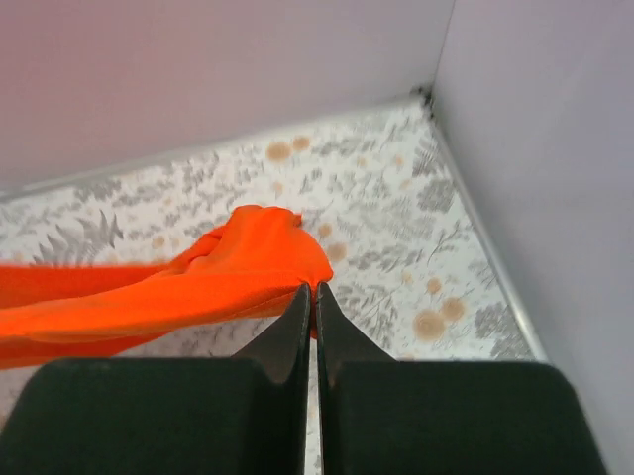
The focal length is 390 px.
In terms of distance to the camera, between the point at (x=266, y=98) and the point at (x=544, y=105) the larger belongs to the point at (x=266, y=98).
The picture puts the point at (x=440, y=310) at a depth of fifty-two centimetres.
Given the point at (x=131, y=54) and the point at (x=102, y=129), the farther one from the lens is the point at (x=102, y=129).
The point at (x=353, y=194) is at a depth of sixty centimetres.
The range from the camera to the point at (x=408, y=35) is fifty-seven centimetres.
